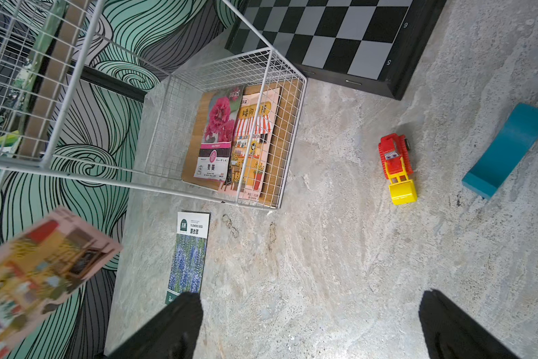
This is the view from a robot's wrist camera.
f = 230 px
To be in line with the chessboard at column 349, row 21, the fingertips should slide 5.7 cm right.
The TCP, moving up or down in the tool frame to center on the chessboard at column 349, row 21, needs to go 11.7 cm up.
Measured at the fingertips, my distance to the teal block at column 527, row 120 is 23.0 cm.
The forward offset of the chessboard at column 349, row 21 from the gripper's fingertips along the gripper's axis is 28.4 cm.
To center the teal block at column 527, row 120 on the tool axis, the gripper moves 18.7 cm right and 3.8 cm up.
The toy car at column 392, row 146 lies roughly 19.6 cm from the fingertips.
